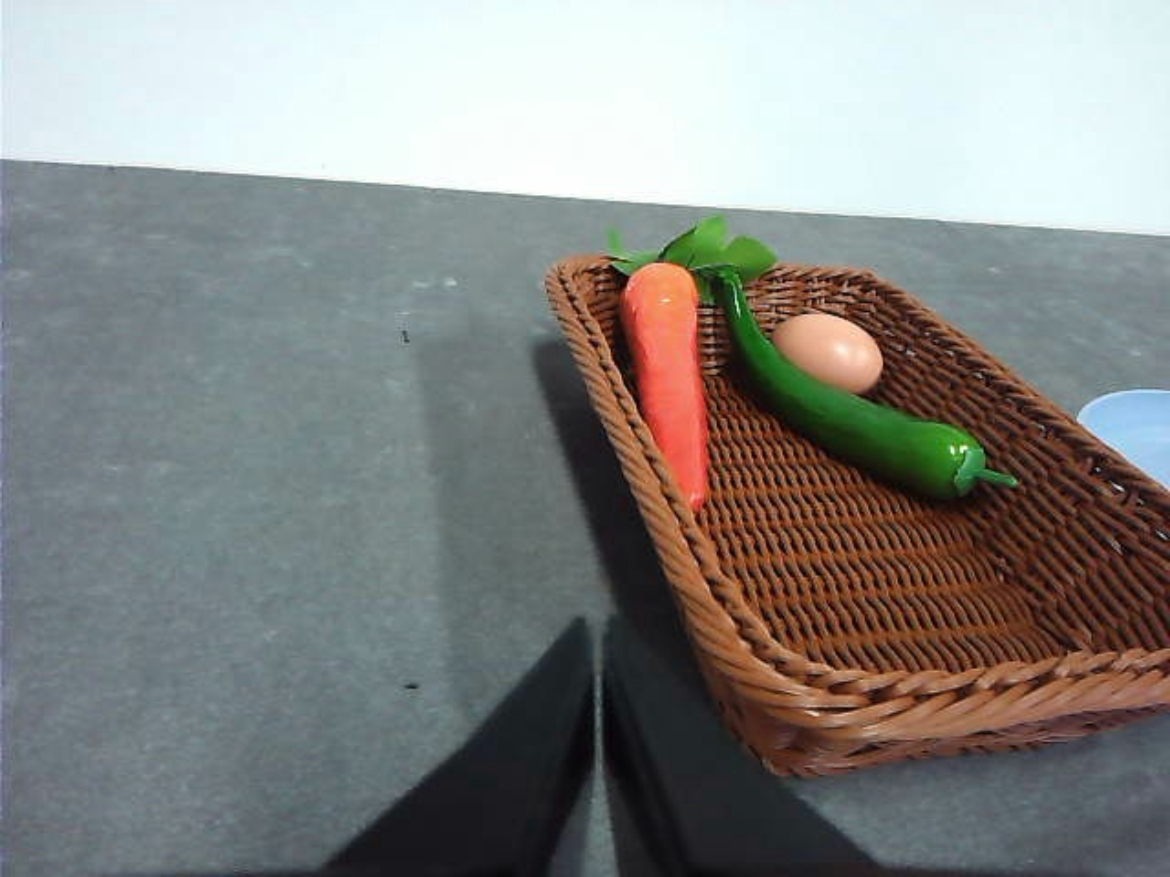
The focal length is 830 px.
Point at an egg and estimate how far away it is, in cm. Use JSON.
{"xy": [827, 346], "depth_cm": 41.8}
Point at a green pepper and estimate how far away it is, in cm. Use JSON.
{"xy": [927, 457], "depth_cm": 35.0}
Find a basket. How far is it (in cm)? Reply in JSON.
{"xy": [871, 622], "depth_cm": 30.1}
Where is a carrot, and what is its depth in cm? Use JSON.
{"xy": [660, 300], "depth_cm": 39.3}
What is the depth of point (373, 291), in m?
0.51
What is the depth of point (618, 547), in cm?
33.3
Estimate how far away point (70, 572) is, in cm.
28.4
